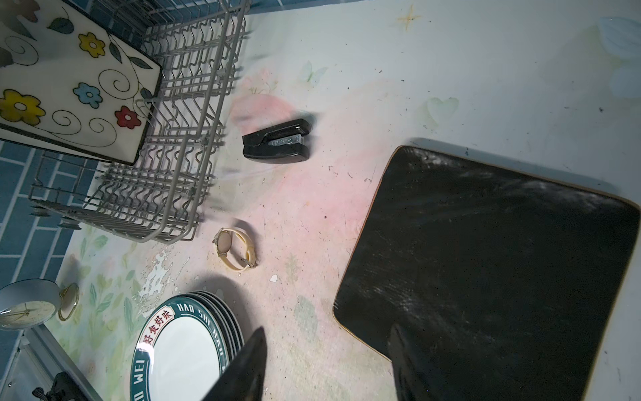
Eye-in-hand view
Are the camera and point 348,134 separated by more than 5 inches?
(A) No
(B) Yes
B
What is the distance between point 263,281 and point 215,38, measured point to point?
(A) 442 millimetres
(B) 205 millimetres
A
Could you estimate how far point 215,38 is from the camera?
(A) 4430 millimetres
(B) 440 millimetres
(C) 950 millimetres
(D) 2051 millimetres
B
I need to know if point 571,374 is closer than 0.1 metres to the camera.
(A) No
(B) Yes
A
